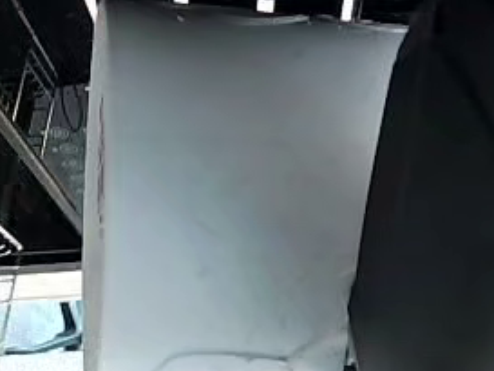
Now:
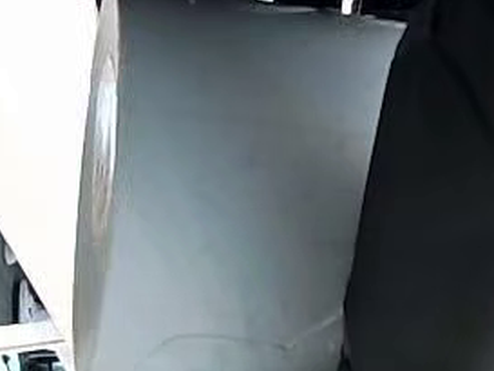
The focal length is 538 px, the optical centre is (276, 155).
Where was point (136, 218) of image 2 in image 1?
moved
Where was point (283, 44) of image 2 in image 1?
moved
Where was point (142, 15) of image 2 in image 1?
moved
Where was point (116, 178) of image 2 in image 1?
moved
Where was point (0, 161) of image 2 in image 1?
hidden
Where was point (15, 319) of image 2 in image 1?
hidden
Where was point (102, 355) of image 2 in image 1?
moved
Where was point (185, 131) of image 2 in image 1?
moved
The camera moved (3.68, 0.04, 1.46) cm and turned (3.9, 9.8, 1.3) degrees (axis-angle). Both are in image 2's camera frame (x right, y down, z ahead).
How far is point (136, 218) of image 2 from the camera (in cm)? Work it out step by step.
Same point in image 1: it moved, so can't triangulate
Depth ≈ 6.9 cm
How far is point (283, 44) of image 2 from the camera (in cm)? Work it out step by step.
Same point in image 1: it moved, so can't triangulate
Depth ≈ 7.3 cm
